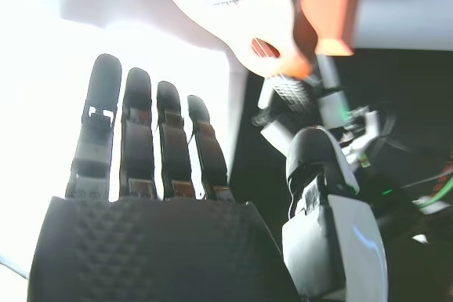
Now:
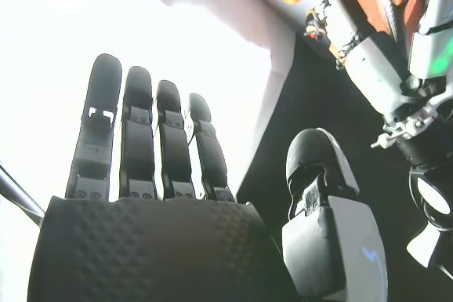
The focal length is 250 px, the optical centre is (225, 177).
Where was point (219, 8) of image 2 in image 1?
[160, 20]
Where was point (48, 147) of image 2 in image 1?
[13, 198]
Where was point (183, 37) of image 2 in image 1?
[130, 57]
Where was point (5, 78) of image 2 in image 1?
out of view
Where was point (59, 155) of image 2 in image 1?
[26, 203]
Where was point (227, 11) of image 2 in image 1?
[170, 22]
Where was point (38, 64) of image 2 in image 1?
out of view
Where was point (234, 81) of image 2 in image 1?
[194, 89]
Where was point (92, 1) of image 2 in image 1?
[24, 40]
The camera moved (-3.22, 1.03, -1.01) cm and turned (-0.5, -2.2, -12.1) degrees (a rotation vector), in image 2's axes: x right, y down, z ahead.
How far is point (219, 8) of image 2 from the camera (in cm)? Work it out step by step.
Match in image 1: (160, 20)
Lens distortion: too large to triangulate
Depth ≈ 56.4 cm
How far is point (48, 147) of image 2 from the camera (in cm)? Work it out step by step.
Match in image 1: (13, 198)
Lens distortion: too large to triangulate
Depth ≈ 45.6 cm
